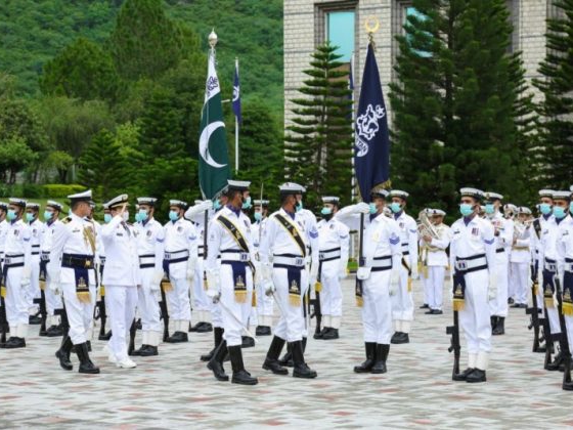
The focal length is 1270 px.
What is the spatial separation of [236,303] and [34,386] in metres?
2.25

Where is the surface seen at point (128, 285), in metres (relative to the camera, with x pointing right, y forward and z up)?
(-1.80, 14.47, -0.80)

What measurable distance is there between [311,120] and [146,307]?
27400mm

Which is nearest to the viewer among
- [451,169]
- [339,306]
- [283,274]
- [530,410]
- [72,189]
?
[530,410]

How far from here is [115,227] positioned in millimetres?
14405

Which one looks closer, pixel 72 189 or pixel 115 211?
pixel 115 211

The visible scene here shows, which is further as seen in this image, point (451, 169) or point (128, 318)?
point (451, 169)

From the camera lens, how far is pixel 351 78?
41.0m

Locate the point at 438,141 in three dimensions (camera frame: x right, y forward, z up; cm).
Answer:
(473, 3956, 228)

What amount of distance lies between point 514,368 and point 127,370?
173 inches

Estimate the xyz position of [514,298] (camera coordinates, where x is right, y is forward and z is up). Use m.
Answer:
(4.22, 23.53, -1.54)

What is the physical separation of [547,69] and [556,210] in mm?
24704

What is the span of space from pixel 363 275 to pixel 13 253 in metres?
6.01

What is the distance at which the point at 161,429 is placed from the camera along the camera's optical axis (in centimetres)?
1044

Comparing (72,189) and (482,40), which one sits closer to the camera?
(482,40)

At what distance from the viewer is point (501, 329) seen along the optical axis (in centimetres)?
1823

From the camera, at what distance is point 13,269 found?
17.8m

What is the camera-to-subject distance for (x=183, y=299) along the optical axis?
17.7 m

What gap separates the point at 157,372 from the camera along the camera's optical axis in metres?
14.2

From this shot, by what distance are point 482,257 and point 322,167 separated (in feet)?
96.2

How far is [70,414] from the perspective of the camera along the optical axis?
11280 millimetres

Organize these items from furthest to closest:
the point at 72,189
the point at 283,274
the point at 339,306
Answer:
the point at 72,189
the point at 339,306
the point at 283,274

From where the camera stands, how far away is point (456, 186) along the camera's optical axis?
1473 inches
